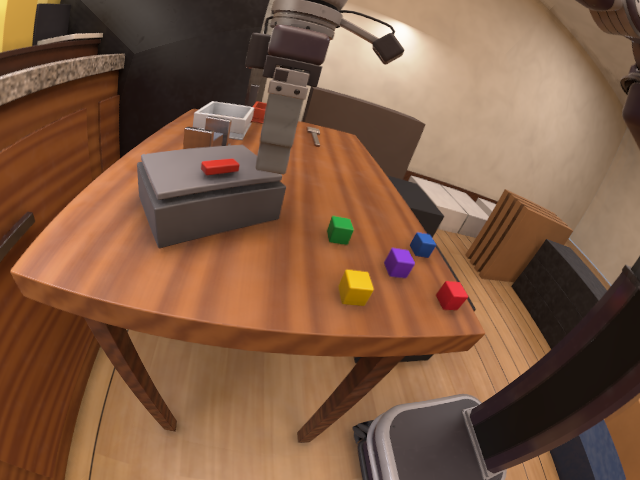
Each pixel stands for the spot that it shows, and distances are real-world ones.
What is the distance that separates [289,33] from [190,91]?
689 mm

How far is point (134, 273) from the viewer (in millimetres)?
220

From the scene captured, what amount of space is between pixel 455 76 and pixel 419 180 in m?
1.30

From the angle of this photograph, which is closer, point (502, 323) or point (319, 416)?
point (319, 416)

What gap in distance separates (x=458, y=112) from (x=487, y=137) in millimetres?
579

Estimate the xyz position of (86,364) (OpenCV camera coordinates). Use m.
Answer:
(-0.803, 0.428, 0.635)

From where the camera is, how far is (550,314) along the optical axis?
4.799 ft

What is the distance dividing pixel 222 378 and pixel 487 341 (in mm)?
1412

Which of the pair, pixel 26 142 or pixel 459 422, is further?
pixel 459 422

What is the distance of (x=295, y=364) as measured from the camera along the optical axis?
984 mm

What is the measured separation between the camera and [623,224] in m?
2.97

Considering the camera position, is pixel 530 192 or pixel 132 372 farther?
pixel 530 192

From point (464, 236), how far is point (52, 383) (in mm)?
2914

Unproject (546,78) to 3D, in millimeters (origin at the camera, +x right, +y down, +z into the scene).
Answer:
(2998, -2137, 2310)

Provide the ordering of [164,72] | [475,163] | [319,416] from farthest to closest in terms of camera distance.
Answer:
[475,163] > [164,72] > [319,416]

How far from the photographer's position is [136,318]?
0.20 meters

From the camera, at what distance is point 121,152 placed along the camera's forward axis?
0.76 meters

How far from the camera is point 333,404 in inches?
20.57

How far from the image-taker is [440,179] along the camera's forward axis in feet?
10.42

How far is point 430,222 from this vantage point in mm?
1598

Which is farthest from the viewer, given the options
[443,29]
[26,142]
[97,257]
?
[443,29]

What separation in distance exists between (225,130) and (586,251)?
6.68m

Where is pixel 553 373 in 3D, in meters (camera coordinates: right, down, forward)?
(0.569, 0.325, 0.442)
